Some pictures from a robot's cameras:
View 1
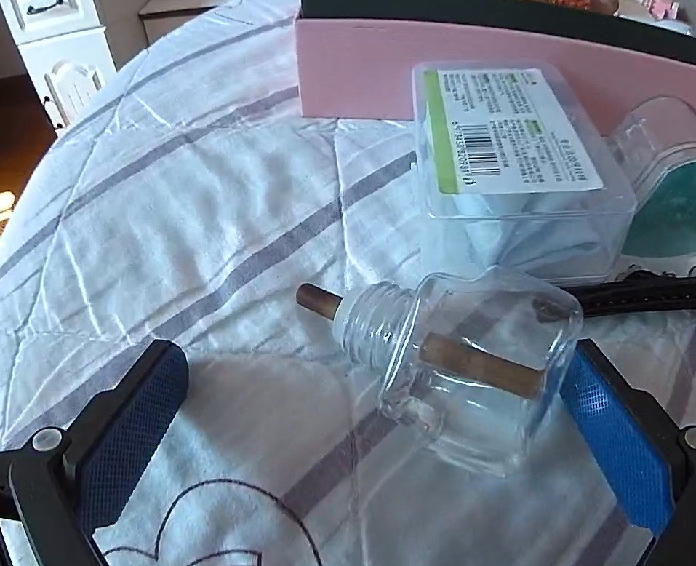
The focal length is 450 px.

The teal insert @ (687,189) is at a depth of 10.7 cm.
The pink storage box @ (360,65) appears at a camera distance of 15.7 cm.
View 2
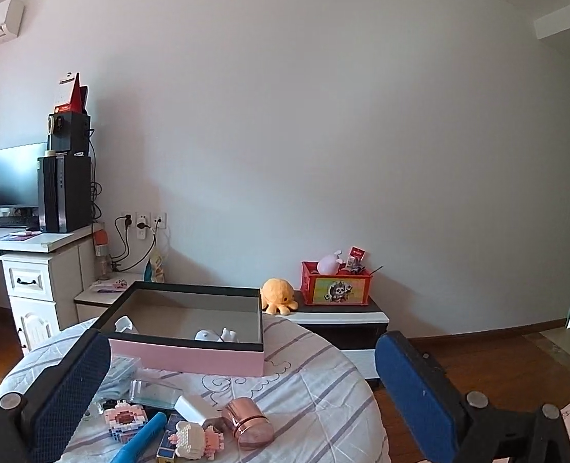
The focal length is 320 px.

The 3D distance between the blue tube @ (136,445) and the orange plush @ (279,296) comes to 115.7 cm.
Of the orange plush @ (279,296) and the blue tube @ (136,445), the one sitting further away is the orange plush.
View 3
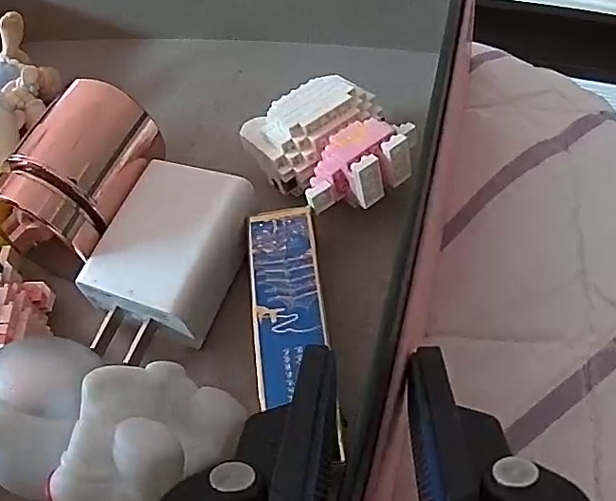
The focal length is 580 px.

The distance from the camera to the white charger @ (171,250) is 16.4 cm.
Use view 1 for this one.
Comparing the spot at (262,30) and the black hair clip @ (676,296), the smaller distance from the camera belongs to the black hair clip @ (676,296).
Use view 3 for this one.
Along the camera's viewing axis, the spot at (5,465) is 11.5 cm out.
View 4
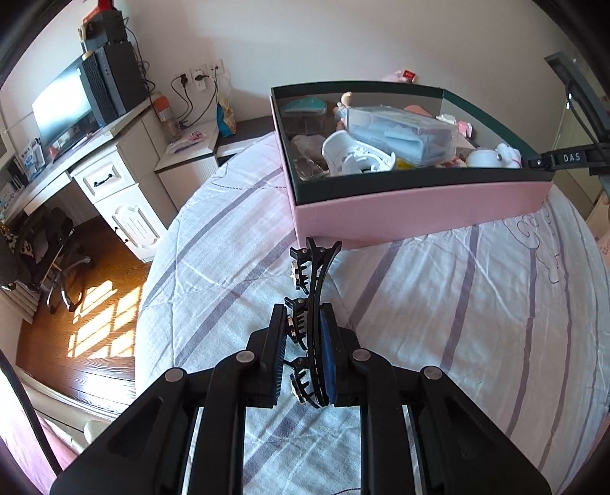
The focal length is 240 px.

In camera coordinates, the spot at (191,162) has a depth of 87.9 cm.
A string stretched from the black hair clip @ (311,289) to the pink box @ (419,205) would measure 8.5 cm.
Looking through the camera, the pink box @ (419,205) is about 13.2 cm away.
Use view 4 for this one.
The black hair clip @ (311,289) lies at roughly 12.2 cm from the camera.
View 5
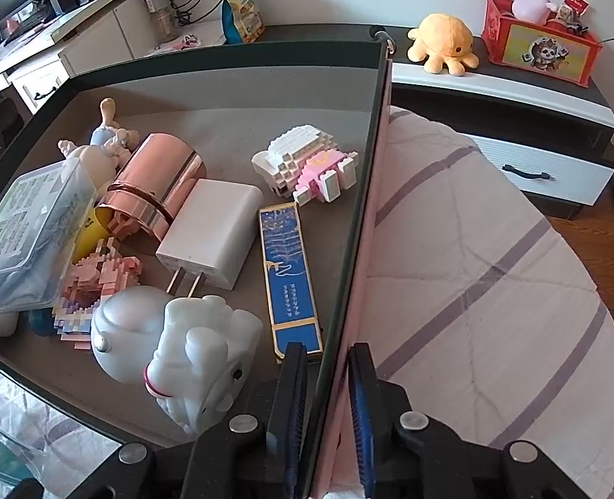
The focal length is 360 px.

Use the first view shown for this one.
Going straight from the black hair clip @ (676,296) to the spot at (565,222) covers 5.3 cm.
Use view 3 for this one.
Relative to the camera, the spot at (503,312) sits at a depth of 16.2 cm.
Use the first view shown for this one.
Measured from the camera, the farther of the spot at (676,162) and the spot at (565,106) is the spot at (565,106).
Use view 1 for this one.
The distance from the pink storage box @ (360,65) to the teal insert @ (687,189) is 12.6 cm.
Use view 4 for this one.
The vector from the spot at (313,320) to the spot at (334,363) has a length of 3.6 cm.
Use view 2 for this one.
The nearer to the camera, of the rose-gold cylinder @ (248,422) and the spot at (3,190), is the rose-gold cylinder @ (248,422).
